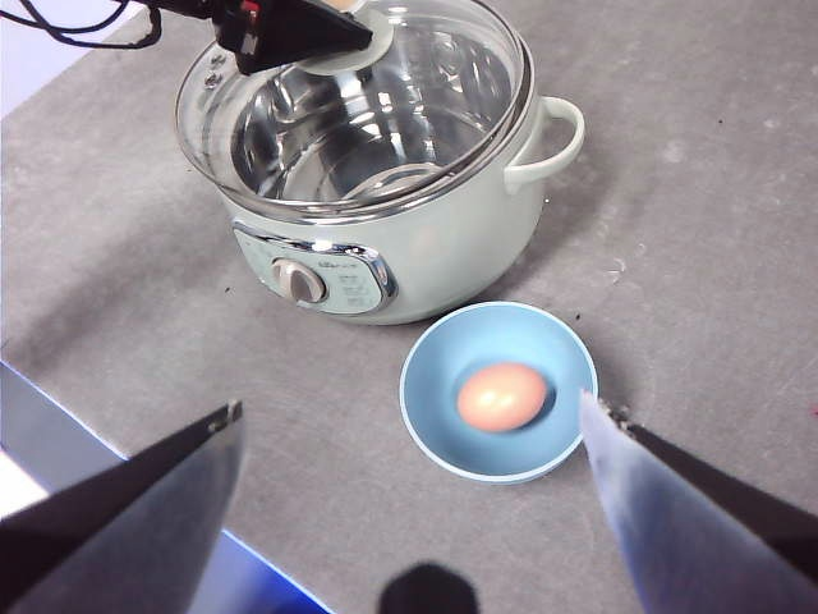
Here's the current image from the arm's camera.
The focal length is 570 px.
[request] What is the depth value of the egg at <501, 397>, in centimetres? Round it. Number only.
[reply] 37
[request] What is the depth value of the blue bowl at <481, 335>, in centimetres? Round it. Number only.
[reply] 40
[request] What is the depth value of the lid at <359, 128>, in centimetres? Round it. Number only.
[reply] 49
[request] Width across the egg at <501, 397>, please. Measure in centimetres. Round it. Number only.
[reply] 6
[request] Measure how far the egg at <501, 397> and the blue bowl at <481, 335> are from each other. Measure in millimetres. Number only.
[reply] 49
